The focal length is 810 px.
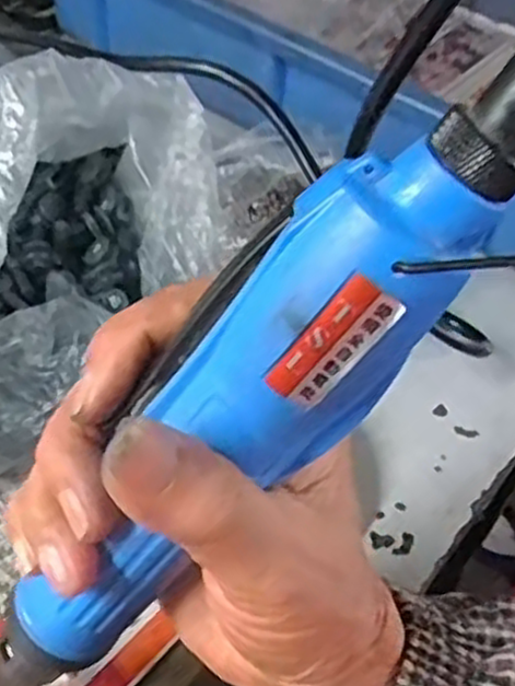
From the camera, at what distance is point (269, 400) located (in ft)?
0.54

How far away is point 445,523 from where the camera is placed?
35.1cm

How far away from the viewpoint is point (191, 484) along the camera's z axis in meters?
0.16

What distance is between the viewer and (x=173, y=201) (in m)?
0.39

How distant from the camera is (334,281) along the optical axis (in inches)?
5.96

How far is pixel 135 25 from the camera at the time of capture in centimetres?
56.1

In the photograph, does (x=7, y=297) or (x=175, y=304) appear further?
(x=7, y=297)

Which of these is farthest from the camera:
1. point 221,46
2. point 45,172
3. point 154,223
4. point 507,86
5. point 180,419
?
point 221,46

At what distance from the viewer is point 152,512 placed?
0.16 metres

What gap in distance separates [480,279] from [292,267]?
12.66 inches

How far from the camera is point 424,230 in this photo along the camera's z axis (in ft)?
0.49

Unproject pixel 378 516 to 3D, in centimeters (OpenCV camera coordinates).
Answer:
(5.3, 7.5, 34.7)

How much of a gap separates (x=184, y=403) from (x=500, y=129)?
8.1cm

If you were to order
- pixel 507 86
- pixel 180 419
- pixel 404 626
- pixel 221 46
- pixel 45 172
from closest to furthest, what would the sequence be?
1. pixel 507 86
2. pixel 180 419
3. pixel 404 626
4. pixel 45 172
5. pixel 221 46

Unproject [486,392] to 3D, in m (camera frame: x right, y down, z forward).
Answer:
(0.113, 0.025, 0.406)

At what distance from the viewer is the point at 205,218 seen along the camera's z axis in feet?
1.30

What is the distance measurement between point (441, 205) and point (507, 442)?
258 millimetres

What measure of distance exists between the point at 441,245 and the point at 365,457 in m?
0.23

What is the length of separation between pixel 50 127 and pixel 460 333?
23.0 cm

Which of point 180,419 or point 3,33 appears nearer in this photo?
point 180,419

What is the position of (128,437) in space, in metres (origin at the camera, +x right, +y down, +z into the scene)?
(-0.024, 0.018, 0.152)

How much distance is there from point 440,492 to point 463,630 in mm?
131
